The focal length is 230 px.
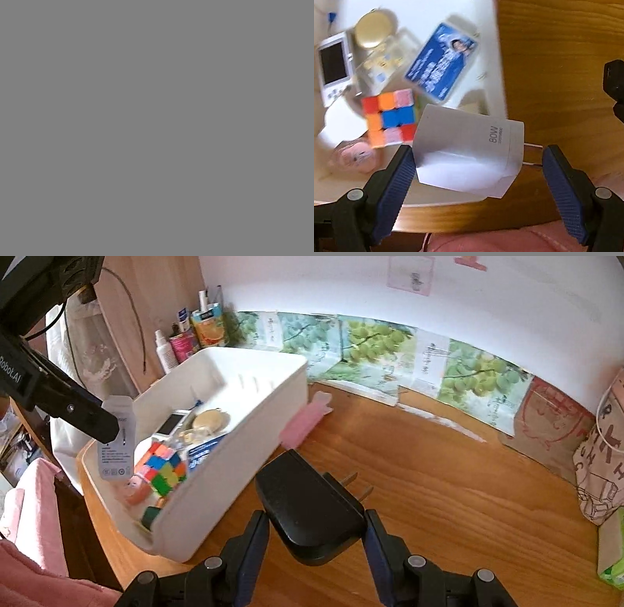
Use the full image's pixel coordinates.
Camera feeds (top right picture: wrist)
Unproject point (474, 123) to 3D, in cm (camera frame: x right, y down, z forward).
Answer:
(0.3, -0.1, 12.4)

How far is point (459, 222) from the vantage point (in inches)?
11.51

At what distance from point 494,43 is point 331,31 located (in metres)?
0.236

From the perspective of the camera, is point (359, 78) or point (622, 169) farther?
point (622, 169)

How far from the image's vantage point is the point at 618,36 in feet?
1.008

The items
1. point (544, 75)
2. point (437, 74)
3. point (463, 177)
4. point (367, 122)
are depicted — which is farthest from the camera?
point (544, 75)

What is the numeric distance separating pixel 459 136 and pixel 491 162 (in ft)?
0.070

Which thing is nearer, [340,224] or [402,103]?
[340,224]

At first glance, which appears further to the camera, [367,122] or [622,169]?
[622,169]

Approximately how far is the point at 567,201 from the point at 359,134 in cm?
24.5

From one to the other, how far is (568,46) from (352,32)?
0.306m

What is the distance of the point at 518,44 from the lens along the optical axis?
0.290m

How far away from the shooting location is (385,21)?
25.7 cm

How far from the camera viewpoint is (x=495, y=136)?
0.121 meters

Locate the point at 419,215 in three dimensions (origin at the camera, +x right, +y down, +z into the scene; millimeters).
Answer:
(-67, 123, 287)

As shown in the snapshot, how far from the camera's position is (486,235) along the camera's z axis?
28.8 centimetres

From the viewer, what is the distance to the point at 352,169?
26.8cm

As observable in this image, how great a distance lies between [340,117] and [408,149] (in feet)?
0.599

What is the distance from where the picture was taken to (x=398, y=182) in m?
0.097

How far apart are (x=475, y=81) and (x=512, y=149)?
0.180 metres

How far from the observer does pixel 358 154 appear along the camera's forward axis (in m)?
0.264

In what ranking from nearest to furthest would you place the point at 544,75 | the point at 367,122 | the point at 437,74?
the point at 367,122 < the point at 437,74 < the point at 544,75

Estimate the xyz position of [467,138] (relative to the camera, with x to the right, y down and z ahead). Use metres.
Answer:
(-0.001, 0.006, 0.119)
